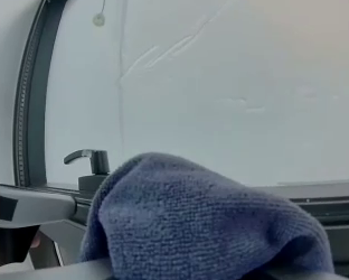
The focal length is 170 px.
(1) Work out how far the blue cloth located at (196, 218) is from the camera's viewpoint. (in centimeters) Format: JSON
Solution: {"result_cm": 5.6}
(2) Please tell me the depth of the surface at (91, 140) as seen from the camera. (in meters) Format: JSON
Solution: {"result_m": 0.337}
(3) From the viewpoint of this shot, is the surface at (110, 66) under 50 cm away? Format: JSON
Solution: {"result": true}
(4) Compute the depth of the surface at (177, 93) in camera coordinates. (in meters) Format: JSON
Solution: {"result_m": 0.230}
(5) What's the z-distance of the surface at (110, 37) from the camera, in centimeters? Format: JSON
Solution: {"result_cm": 33.3}
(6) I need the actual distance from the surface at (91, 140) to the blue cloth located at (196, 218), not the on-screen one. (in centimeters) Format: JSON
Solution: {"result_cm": 33.4}
